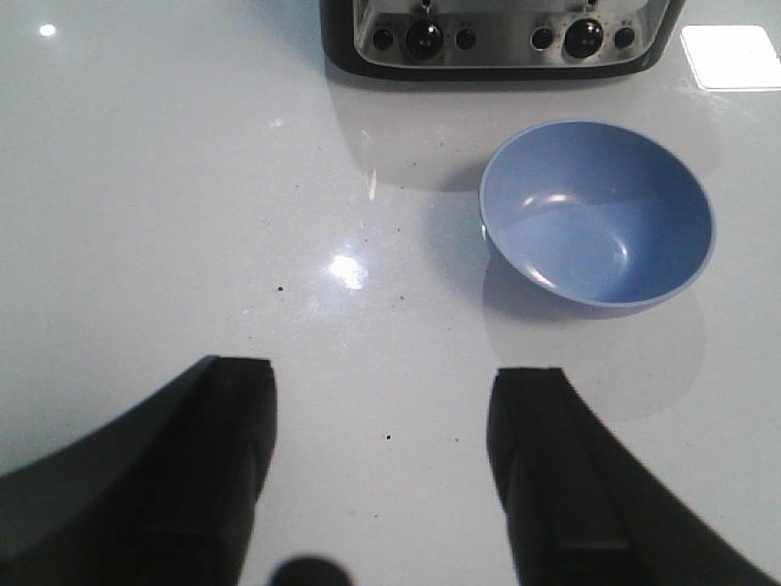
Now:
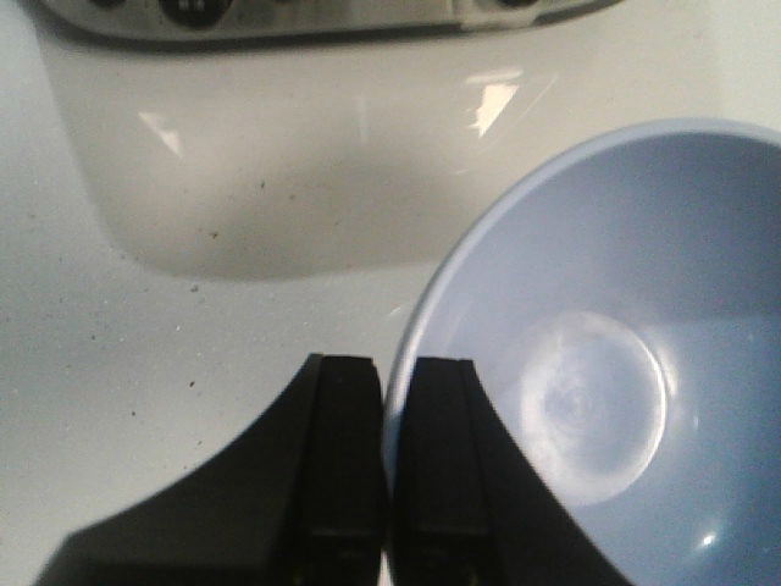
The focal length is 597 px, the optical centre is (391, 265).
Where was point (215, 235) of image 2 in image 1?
[414, 167]
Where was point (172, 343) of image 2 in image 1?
[388, 215]
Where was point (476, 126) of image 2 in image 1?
hidden
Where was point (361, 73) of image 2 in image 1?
[499, 100]
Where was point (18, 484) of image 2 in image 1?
[299, 272]
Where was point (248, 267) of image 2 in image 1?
[432, 183]
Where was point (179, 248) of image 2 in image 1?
[395, 171]
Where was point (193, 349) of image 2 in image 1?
[399, 219]
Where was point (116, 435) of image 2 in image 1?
[355, 254]
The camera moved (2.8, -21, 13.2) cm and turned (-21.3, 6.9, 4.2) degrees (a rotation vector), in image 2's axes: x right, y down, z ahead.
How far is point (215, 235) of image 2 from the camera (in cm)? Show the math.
Match in image 1: (414, 167)
Lens distortion: small
Without the rotation = (414, 167) rotated by (21.3, -6.9, -4.2) degrees = (322, -88)
Disparity in y = -88 - 235 = -323 px
Pixels from centre = -88 - 265 = -353 px
Depth = (focal length * move down - pixels from centre * move ahead) / disparity = (597 * (-21) - (-353) * 13.2) / (-323) = (-12537 - (-4659.6)) / (-323) = -7877.4 / (-323) = 24.4 cm
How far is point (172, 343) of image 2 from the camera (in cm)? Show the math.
Match in image 1: (388, 215)
Lens distortion: small
Without the rotation = (388, 215) rotated by (21.3, -6.9, -4.2) degrees = (298, -26)
Disparity in y = -26 - 343 = -369 px
Pixels from centre = -26 - 265 = -291 px
Depth = (focal length * move down - pixels from centre * move ahead) / disparity = (597 * (-21) - (-291) * 13.2) / (-369) = (-12537 - (-3841.2)) / (-369) = -8695.8 / (-369) = 23.6 cm
